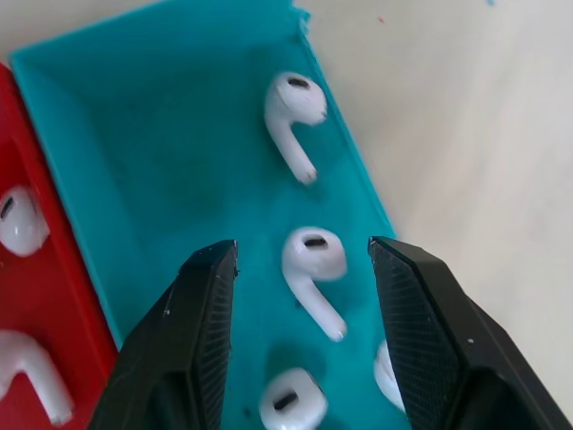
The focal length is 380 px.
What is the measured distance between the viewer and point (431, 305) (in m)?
0.066

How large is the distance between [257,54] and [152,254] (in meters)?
0.076

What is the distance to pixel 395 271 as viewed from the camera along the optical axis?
0.268 feet

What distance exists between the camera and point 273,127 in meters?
0.121

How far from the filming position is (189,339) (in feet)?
0.200

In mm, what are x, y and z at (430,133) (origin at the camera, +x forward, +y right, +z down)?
(134, 51, -29)

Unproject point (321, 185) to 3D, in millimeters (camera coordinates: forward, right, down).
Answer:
(127, 12, -10)

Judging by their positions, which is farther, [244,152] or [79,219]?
[244,152]

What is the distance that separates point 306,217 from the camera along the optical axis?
126 mm

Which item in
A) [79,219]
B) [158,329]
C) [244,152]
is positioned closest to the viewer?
[158,329]

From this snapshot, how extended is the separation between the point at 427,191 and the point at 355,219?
2.8 cm

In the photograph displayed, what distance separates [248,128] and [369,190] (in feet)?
0.150

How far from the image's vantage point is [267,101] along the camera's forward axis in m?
0.122

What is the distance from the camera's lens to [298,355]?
0.119 m

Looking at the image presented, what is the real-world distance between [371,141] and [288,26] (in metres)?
0.048

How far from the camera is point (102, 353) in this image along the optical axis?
9.6 cm

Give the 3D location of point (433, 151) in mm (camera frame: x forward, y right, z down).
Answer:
(133, 52, -22)

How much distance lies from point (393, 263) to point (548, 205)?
89 millimetres

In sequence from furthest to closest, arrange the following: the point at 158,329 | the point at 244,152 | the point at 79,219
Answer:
the point at 244,152 > the point at 79,219 > the point at 158,329

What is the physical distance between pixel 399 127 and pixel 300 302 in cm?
7.0

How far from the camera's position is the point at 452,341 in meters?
0.060

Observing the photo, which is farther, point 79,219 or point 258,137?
point 258,137

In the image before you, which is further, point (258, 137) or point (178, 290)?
point (258, 137)
